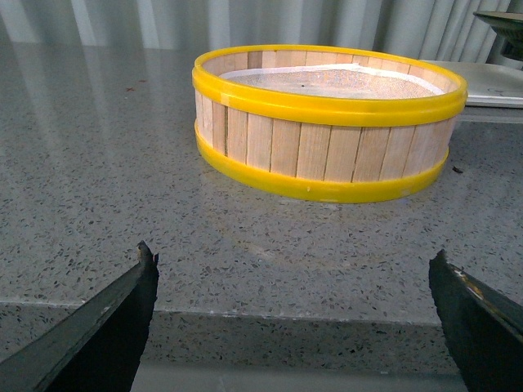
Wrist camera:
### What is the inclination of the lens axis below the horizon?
approx. 32°

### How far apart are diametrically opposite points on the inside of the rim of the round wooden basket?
approx. 21.3 cm

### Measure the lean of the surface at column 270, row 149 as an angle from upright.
approx. 1°

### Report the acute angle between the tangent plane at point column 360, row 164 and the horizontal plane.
approx. 89°

